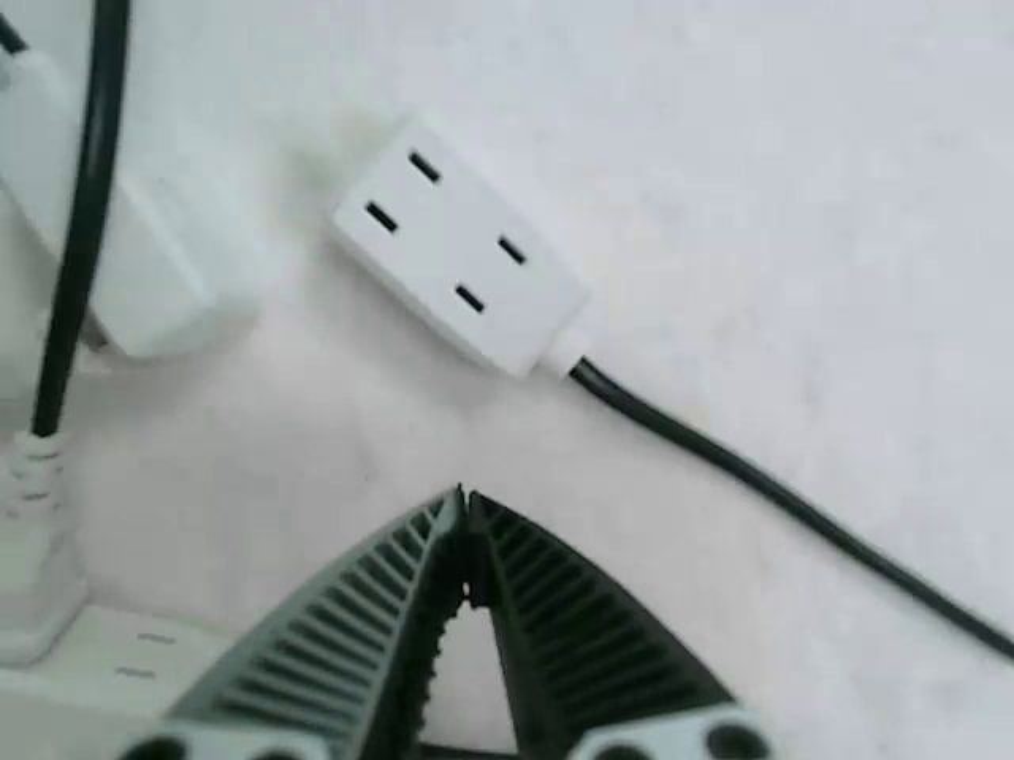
I'd like the distance from the camera to the strip. Answer: 134 millimetres, roughly.
Let's figure out how wide the white outlet block is. Answer: Maybe 28 millimetres.
Tell me how long the white outlet block is, end to end. Answer: Probably 58 millimetres.
